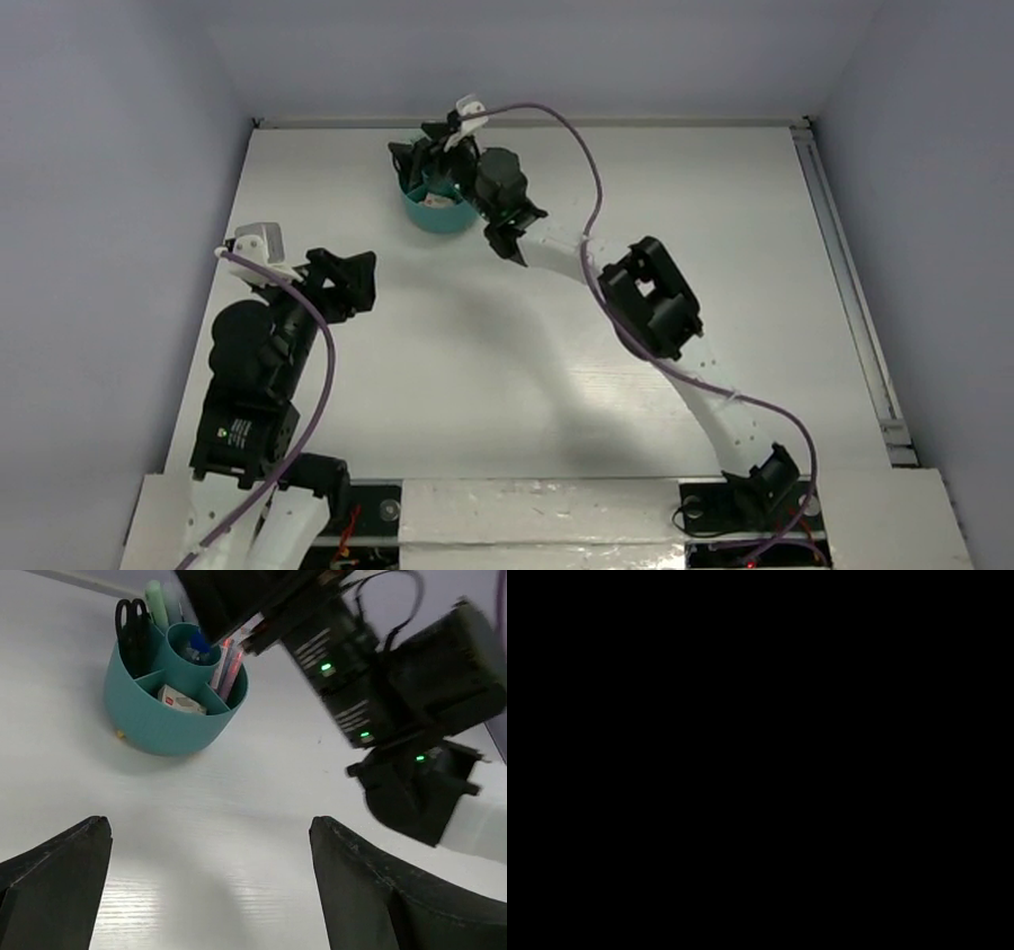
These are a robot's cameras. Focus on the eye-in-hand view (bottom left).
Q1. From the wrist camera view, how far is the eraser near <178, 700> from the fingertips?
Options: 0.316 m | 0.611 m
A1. 0.316 m

